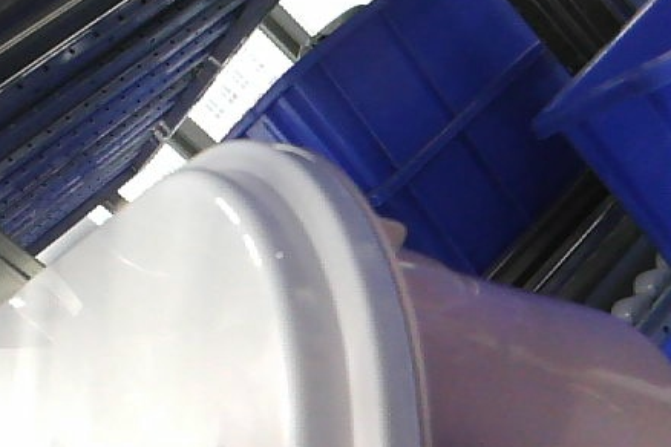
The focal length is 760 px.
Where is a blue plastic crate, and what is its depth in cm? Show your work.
Position in the image: (423, 95)
Edges: (334, 34), (526, 227)
Size in pixels = sqrt((526 - 334)^2 + (227 - 34)^2) = 272 px
Actual size ≈ 30.1 cm
Depth = focal length * actual size / size in pixels = 760 * 30.1 / 272 = 84.1 cm
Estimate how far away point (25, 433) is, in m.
0.195
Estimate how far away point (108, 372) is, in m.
0.160
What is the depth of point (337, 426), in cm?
10.5
